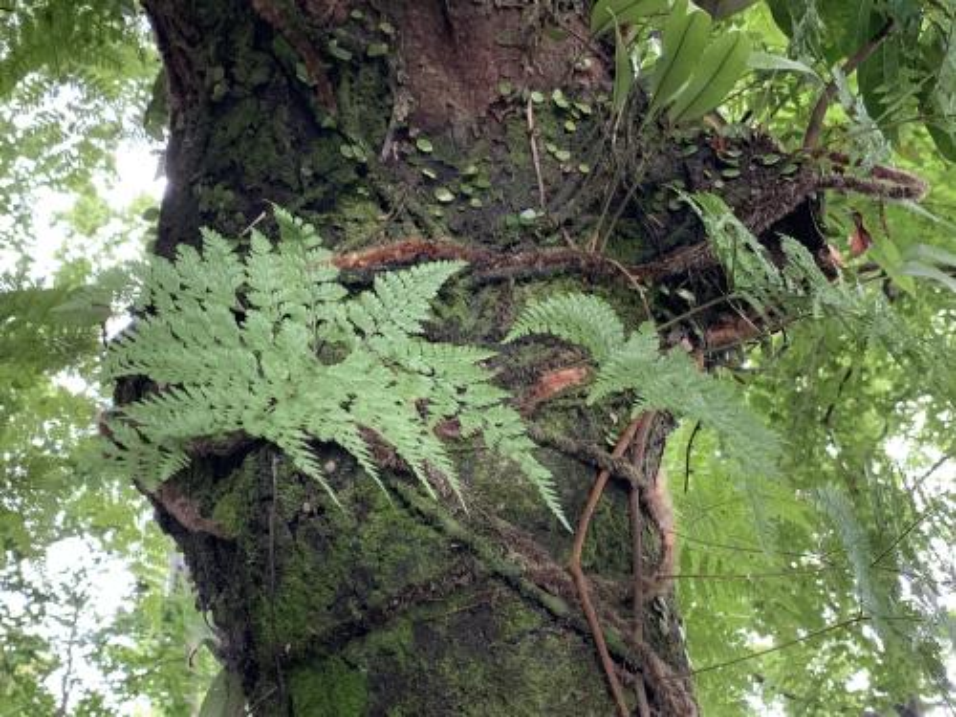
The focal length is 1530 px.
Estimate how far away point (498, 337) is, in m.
1.316
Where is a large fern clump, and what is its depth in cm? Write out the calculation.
Pixel: (303, 366)
Opposite edges: (115, 343), (521, 419)
Apparent size = sqrt((521 - 115)**2 + (419 - 343)**2) = 413 px
True size ~ 30.0 cm
Distance from the camera = focal length * true size / apparent size = 1530 * 30.0 / 413 = 111.1 cm
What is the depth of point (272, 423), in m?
1.075
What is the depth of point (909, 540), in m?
1.435
